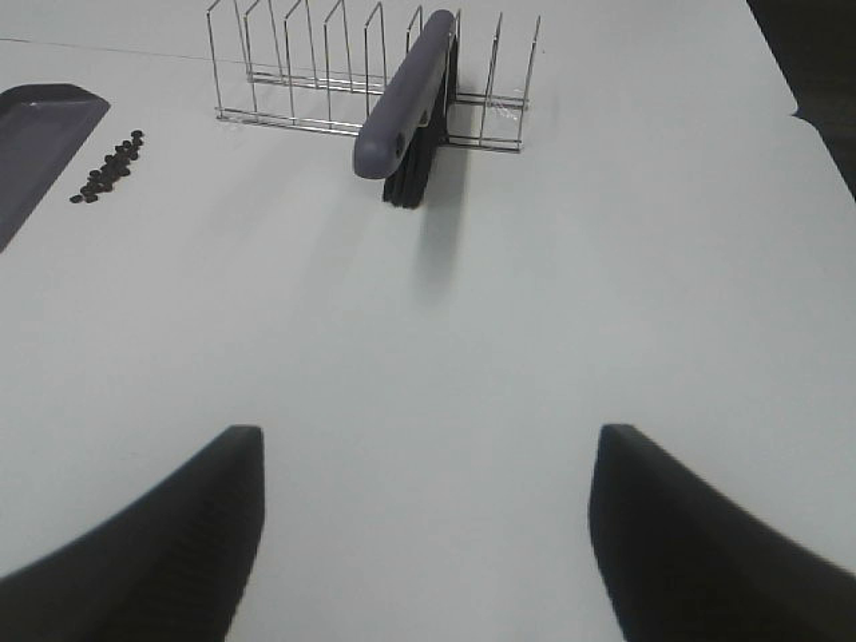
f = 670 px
How far apart sideways are the gripper tips and the brush at pixel x=401, y=100, and in what direction? A rough figure will do.
Answer:
10mm to the left.
vertical distance from gripper axis to the brush at pixel x=401, y=100 (end-effector frame)? A rough figure will do.
Answer:
The brush at pixel x=401, y=100 is 34mm up.
Project the fingertip-to-brush at pixel x=401, y=100 vector onto the approach axis: how long is it? A rough figure will do.
Answer:
381mm from the fingertips.
